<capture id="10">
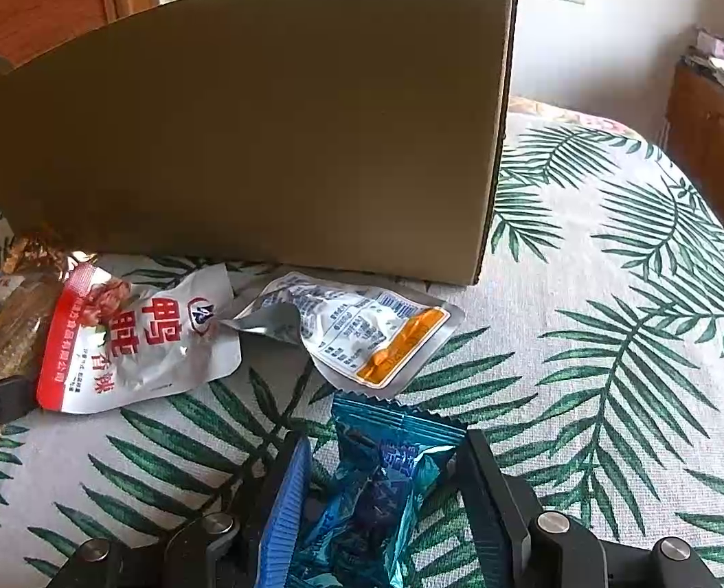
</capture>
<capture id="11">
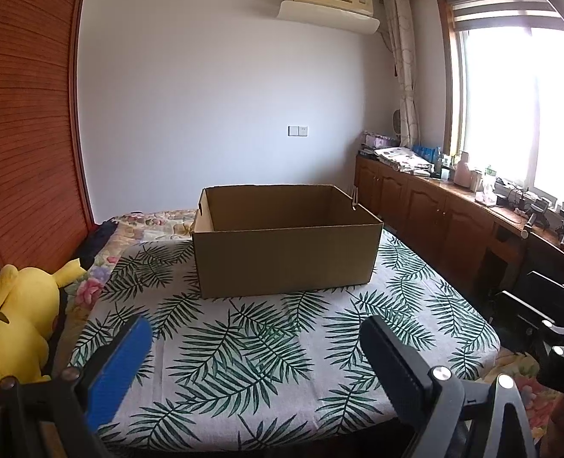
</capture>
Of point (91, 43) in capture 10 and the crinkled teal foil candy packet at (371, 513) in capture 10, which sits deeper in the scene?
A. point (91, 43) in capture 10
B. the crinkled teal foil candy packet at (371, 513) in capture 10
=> A. point (91, 43) in capture 10
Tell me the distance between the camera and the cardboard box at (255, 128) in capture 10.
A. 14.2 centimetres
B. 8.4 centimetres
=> A. 14.2 centimetres
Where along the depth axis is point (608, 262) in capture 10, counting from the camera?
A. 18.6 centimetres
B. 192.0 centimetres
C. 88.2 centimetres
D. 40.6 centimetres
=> A. 18.6 centimetres
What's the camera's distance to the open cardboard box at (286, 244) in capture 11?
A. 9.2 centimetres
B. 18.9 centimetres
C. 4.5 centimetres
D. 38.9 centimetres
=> D. 38.9 centimetres
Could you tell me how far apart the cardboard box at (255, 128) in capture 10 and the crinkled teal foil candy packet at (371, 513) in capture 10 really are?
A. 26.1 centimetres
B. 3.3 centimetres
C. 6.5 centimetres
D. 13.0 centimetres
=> D. 13.0 centimetres
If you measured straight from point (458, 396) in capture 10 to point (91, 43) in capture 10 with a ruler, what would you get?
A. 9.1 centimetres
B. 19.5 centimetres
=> B. 19.5 centimetres
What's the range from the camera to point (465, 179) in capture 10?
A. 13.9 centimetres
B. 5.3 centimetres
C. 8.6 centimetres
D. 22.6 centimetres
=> A. 13.9 centimetres
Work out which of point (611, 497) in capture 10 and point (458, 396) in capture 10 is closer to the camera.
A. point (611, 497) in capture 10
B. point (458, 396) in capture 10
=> A. point (611, 497) in capture 10
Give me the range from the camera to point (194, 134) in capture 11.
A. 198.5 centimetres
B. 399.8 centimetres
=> A. 198.5 centimetres
